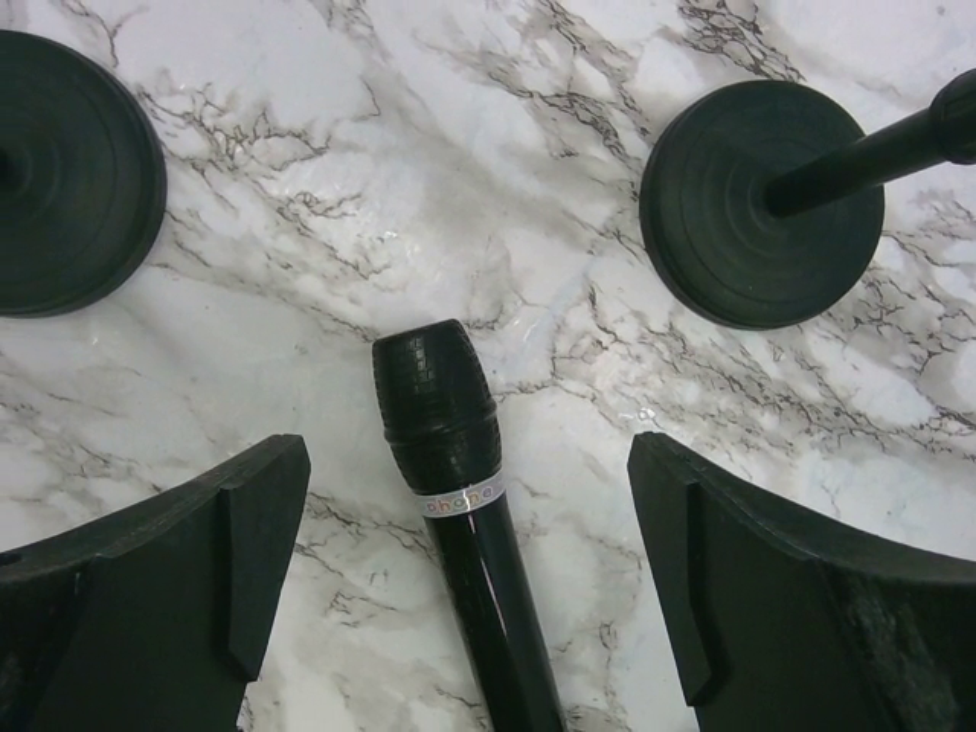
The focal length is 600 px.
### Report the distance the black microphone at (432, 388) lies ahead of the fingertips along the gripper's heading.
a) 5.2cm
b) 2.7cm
a

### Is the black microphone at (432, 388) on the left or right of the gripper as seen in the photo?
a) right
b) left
b

